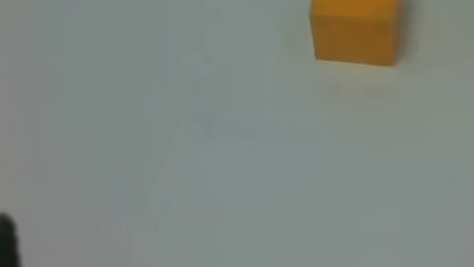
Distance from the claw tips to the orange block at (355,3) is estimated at 0.281 m.
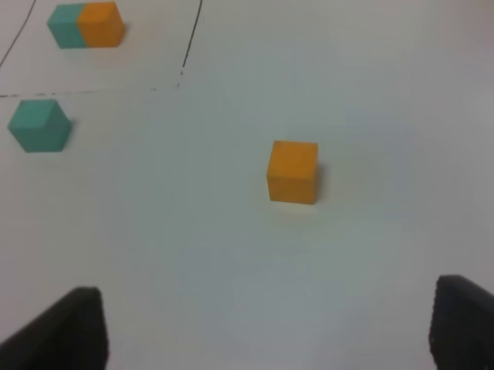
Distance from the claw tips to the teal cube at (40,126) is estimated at 0.417 m.
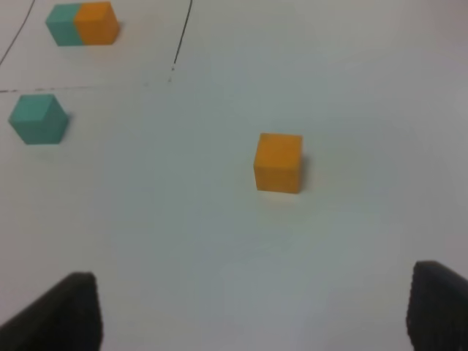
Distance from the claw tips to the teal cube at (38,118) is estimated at 0.419 m.
